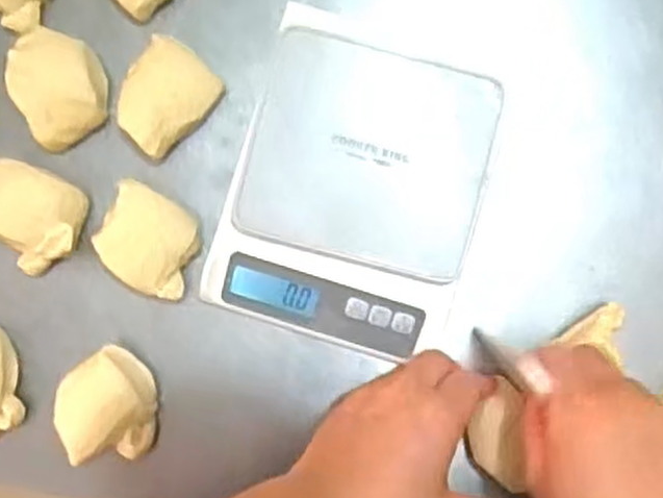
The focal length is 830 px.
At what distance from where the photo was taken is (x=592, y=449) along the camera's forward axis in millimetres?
398

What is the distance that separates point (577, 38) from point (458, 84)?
10.4 centimetres

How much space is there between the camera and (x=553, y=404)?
0.41 meters

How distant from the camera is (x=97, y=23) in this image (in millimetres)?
528

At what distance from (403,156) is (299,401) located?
169 millimetres

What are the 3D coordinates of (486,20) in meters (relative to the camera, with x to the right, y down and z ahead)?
(0.099, -0.146, 0.531)

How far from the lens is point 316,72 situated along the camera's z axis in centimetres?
47.6

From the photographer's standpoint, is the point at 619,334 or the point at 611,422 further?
the point at 619,334

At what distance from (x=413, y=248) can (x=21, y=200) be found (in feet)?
0.76

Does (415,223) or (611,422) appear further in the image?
(415,223)

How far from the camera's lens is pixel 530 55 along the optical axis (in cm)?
52.5

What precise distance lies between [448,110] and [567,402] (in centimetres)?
17.6

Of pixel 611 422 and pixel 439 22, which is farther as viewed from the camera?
pixel 439 22

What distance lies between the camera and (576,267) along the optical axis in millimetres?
517

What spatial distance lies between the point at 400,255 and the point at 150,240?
0.484 feet

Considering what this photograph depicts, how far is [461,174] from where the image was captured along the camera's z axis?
48.1cm

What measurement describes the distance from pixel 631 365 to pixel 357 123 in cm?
22.5

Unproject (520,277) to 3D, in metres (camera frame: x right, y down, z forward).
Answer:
(0.118, 0.018, 0.518)

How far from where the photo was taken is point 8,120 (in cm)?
52.1

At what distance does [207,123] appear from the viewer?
0.52 meters

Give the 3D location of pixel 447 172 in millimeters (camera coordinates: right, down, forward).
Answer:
(67, -44, 482)
